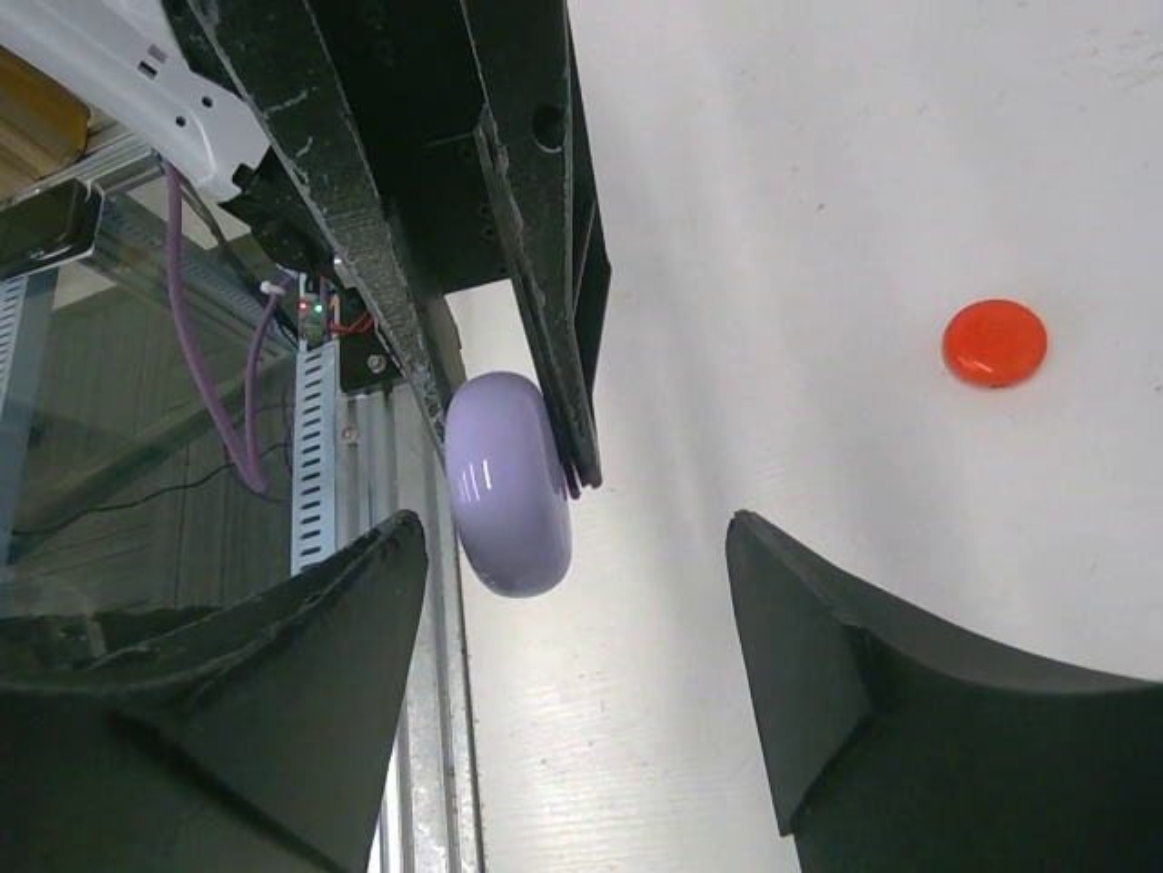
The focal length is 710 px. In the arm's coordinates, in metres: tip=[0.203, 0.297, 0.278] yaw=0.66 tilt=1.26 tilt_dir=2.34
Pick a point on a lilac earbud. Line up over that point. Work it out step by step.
Lilac earbud: pixel (506, 481)
Where the gripper would land: (577, 525)
Offset right in the image: about -0.009 m
Offset up in the image: about 0.006 m
Image right, in the arm's axes = (cos(yaw), sin(yaw)) = (cos(0.66), sin(0.66)) = (0.790, 0.613)
Image up, in the arm's axes = (-sin(yaw), cos(yaw)) = (-0.613, 0.790)
Move = offset right * image right + offset up * image up = -0.009 * (0.790, 0.613) + 0.006 * (-0.613, 0.790) = (-0.011, -0.001) m
New position = tip + move = (0.203, 0.297) + (-0.011, -0.001) = (0.192, 0.296) m
Distance to move = sqrt((-0.011)^2 + (-0.001)^2) = 0.011 m
Lined up already (within 0.02 m)? 0.011 < 0.02, so yes
